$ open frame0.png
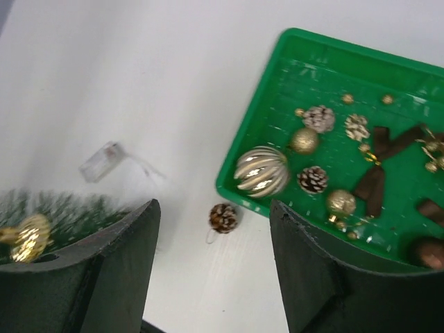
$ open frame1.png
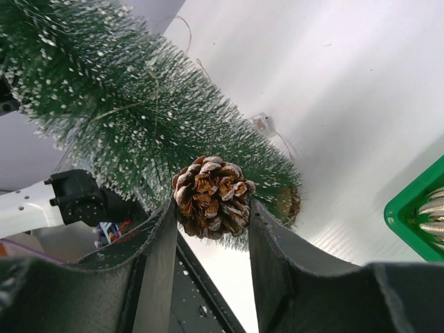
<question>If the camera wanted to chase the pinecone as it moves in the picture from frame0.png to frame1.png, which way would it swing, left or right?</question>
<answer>Left.</answer>
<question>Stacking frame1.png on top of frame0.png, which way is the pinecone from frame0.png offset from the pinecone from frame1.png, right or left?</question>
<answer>Right.</answer>
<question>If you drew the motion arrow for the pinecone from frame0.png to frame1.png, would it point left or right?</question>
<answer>Left.</answer>
